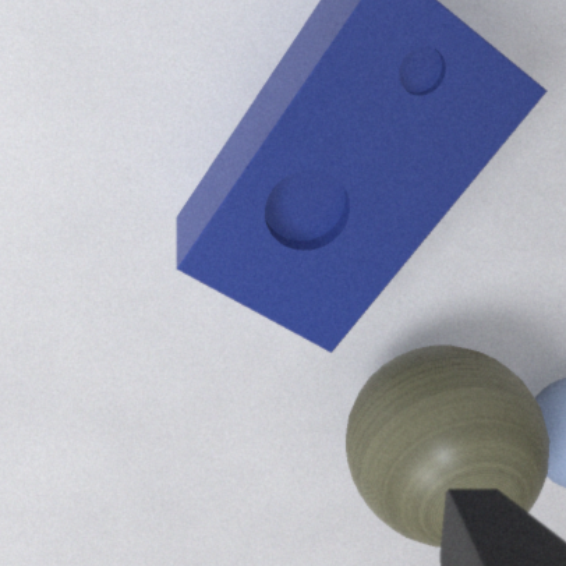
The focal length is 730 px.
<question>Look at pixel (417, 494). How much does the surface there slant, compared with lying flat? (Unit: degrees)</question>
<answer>36</answer>
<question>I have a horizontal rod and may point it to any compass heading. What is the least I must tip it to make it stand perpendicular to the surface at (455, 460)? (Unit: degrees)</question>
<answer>54</answer>
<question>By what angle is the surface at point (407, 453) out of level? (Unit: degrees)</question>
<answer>50</answer>
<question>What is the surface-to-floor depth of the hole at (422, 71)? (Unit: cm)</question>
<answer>0.3</answer>
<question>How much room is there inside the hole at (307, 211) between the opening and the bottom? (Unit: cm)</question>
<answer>0.6</answer>
